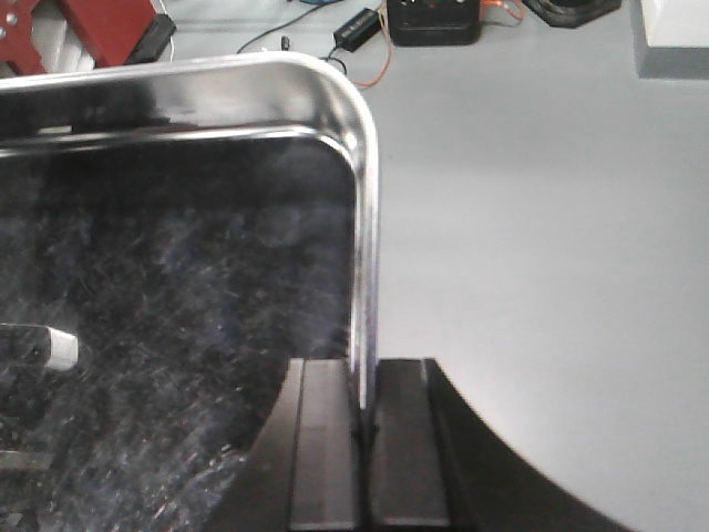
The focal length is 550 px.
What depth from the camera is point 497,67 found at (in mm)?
1733

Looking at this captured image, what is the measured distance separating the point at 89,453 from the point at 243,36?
6.743ft

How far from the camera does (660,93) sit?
1.555m

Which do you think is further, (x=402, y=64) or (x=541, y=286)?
(x=402, y=64)

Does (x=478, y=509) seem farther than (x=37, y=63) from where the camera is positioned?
No

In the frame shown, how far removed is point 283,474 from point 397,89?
1.761 m

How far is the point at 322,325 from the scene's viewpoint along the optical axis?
8.12 inches

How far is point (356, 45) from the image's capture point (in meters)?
1.891

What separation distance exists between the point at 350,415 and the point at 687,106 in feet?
5.660

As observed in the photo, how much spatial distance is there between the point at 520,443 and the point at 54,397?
1.043 m

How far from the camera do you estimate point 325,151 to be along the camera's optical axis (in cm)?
22.9

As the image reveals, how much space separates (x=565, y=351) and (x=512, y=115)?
0.734 m

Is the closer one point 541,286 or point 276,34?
point 541,286

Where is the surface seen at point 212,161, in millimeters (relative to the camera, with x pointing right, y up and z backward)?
(-62, 38, -242)

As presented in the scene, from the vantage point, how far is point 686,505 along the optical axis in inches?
39.81

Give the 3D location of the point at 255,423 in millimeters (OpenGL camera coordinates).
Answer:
(-37, -66, -206)

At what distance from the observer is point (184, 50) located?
2.067 m

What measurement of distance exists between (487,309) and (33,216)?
3.726 feet

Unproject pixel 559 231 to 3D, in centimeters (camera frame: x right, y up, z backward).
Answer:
(51.0, 4.2, -136.9)

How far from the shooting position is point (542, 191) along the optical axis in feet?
4.741

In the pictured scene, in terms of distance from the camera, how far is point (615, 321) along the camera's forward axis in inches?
48.03

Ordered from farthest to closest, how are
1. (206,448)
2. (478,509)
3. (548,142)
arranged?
(548,142) > (206,448) > (478,509)

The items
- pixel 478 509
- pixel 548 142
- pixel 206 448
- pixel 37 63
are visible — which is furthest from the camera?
pixel 548 142
